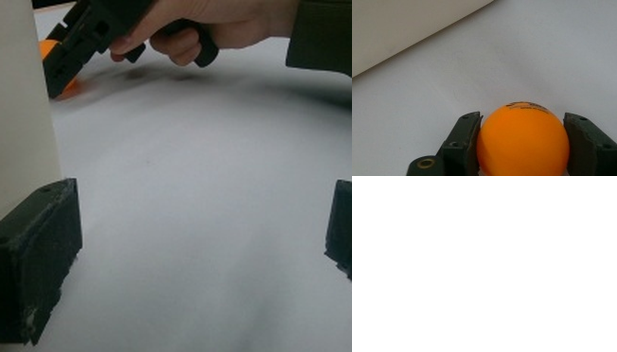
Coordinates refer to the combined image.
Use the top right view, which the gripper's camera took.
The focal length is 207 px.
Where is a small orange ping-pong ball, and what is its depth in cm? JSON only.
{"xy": [523, 147], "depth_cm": 7.2}
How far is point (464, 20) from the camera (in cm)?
15.9
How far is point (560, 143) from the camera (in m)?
0.076
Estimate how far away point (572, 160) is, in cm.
8.1
